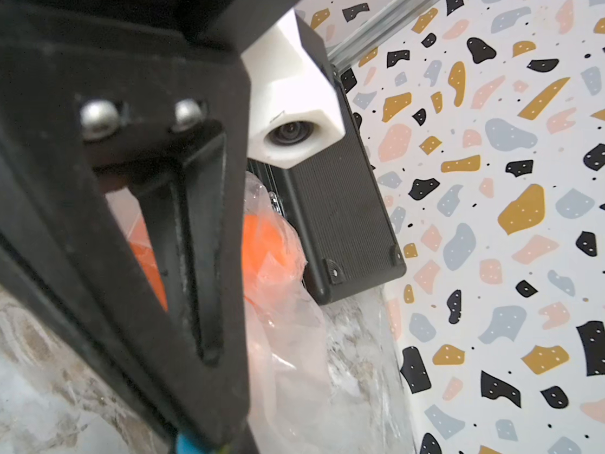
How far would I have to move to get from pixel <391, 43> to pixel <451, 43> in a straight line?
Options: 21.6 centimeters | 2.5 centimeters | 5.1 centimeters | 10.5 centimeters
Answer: 10.5 centimeters
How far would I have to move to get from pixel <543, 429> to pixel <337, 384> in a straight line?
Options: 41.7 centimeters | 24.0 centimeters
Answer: 24.0 centimeters
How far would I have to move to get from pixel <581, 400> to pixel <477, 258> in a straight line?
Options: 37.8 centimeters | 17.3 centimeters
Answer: 17.3 centimeters
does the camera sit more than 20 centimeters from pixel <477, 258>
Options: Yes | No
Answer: Yes
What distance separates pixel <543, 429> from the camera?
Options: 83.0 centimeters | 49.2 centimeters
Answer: 49.2 centimeters
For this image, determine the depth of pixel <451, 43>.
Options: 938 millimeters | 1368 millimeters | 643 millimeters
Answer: 643 millimeters
